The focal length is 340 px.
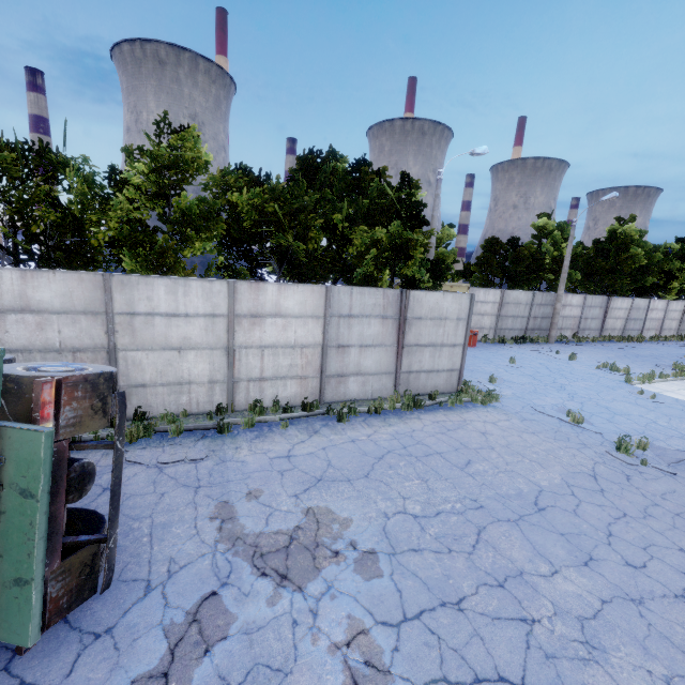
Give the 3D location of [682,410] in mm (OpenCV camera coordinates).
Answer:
(12798, 2560, 12898)

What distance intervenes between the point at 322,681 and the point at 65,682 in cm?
257

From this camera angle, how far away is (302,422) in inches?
376

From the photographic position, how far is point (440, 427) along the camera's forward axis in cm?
988

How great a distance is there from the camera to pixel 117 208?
930 cm

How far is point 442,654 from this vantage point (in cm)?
393

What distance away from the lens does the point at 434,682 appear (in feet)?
12.0

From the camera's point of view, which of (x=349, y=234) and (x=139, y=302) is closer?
(x=139, y=302)

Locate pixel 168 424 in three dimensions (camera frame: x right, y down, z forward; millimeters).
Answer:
(-4491, 2114, 8844)

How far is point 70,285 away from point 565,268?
92.7 feet

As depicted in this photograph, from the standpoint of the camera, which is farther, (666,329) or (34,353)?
(666,329)

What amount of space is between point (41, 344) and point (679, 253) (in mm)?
51879

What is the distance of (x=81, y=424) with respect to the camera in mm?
3861

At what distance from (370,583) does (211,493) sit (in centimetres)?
328

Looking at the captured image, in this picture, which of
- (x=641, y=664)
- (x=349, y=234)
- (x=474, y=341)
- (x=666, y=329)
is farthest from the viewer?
(x=666, y=329)

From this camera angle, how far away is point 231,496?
632 cm

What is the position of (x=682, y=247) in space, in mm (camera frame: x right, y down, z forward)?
(36339, -10129, 36625)

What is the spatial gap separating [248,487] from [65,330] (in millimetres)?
5693

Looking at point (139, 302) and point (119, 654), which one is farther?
point (139, 302)

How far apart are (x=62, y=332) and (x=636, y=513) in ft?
42.0

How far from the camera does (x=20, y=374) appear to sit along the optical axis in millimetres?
3494

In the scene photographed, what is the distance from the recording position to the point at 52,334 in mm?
7855

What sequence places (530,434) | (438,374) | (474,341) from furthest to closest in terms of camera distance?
(474,341) → (438,374) → (530,434)
